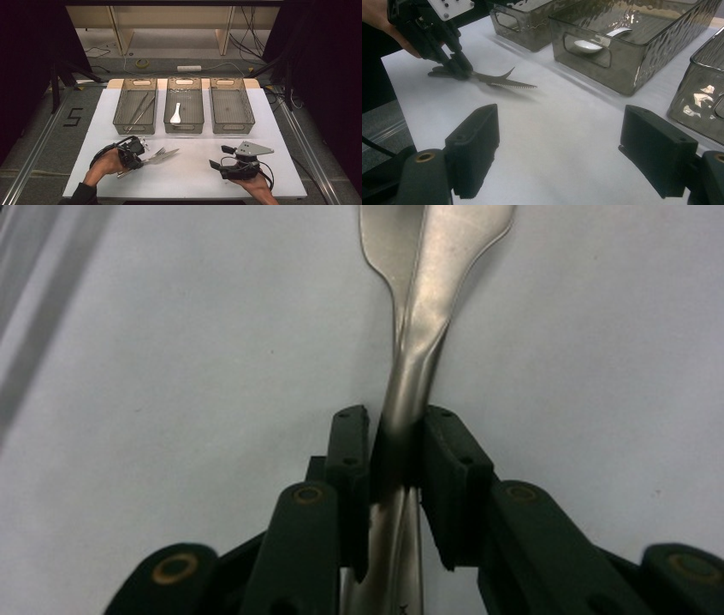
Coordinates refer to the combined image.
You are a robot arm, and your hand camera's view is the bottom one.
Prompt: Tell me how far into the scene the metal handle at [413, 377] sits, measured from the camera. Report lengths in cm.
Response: About 9.4 cm from the camera.

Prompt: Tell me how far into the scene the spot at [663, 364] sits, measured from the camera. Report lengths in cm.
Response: About 10.6 cm from the camera.

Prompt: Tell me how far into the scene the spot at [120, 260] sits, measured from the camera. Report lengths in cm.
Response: About 10.5 cm from the camera.

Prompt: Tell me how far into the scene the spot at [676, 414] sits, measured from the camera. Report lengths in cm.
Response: About 10.7 cm from the camera.

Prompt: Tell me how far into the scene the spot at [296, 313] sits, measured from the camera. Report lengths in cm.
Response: About 10.6 cm from the camera.

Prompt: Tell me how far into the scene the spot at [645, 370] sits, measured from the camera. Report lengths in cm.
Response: About 10.6 cm from the camera.

